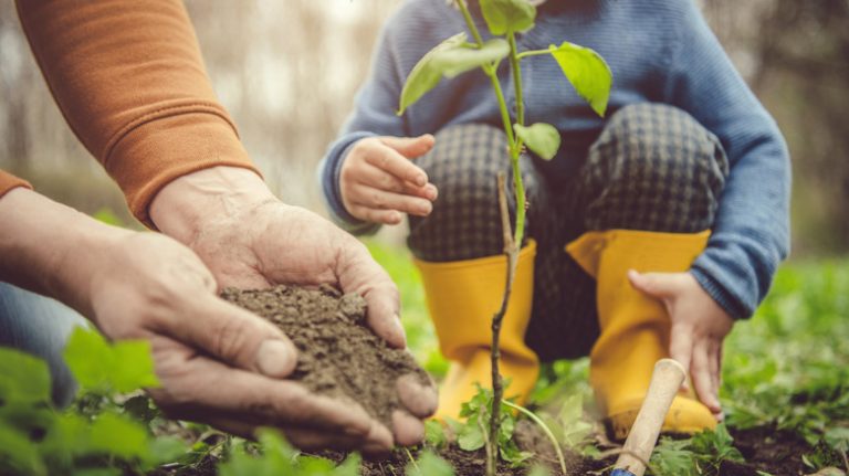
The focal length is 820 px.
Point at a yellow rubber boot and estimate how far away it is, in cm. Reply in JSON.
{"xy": [635, 323], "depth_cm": 69.0}
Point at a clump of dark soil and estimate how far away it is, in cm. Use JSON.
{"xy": [334, 345], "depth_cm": 47.8}
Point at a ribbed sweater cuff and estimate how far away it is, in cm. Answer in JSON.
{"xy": [171, 155], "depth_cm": 56.7}
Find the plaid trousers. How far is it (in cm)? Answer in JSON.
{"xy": [597, 197], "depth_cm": 72.2}
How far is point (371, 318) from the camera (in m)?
0.505
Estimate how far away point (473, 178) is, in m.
0.715
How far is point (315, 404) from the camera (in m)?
0.426
